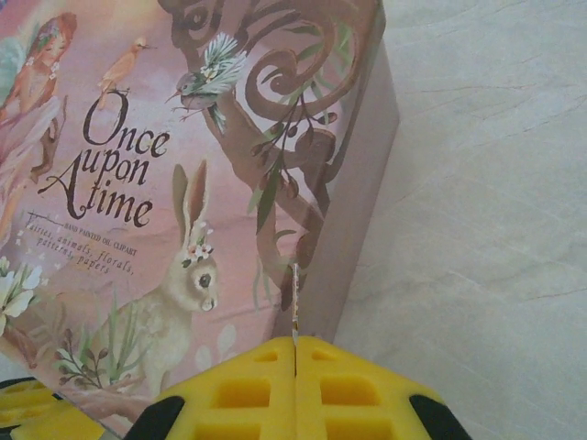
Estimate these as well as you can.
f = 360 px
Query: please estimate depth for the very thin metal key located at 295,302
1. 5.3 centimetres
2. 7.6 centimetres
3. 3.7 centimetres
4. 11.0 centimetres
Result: 4
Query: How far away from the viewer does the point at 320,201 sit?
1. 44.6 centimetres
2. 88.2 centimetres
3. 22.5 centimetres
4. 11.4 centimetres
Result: 4
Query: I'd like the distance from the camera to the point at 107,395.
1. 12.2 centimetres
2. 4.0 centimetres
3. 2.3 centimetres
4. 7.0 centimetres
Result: 1
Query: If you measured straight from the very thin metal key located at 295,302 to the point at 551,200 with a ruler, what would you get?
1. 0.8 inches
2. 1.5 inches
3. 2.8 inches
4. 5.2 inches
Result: 4
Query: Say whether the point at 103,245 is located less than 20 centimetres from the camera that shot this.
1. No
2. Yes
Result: 2
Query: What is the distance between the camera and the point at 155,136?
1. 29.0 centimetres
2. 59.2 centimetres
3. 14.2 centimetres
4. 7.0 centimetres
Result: 3
